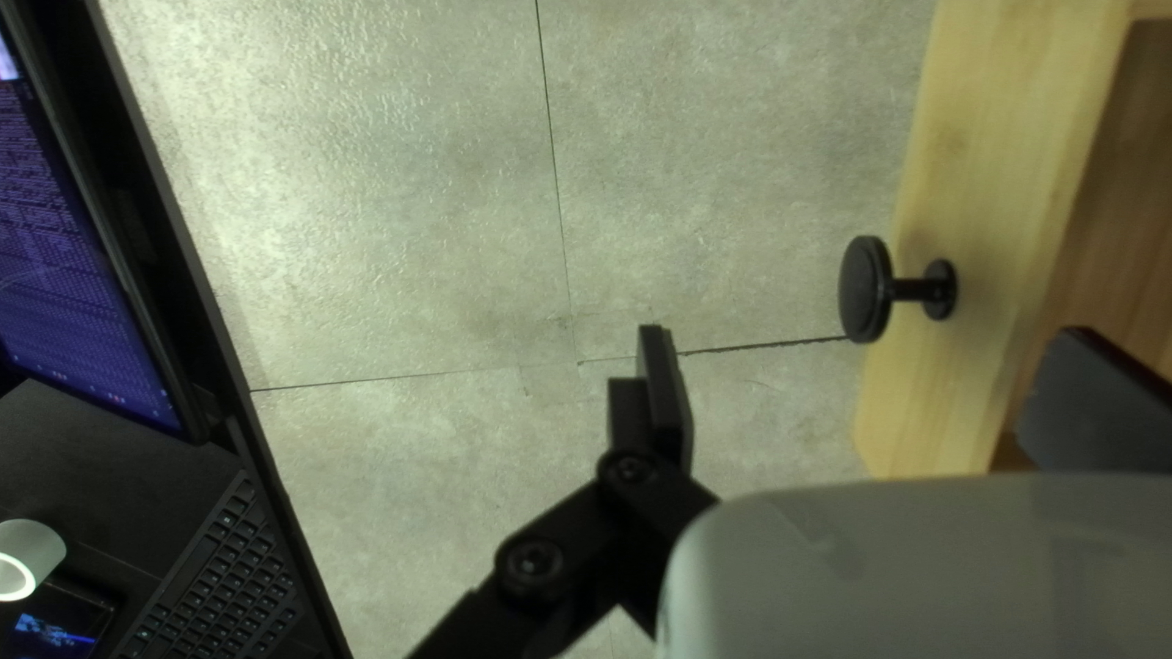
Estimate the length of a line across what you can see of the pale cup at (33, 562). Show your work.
Actual span ≈ 6.3 cm
Opposite edges: (33, 520), (33, 591)
Span in pixels = 591 − 520 = 71 px
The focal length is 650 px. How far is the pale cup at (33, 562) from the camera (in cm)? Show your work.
Depth = focal length × actual span ÷ span in pixels = 650 × 6.3 ÷ 71 = 57.7 cm
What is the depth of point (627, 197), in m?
0.29
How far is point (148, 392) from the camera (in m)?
0.33
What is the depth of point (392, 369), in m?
0.33
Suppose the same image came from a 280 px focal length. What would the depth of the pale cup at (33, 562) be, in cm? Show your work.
Depth = focal length × actual span ÷ span in pixels = 280 × 6.3 ÷ 71 = 24.8 cm
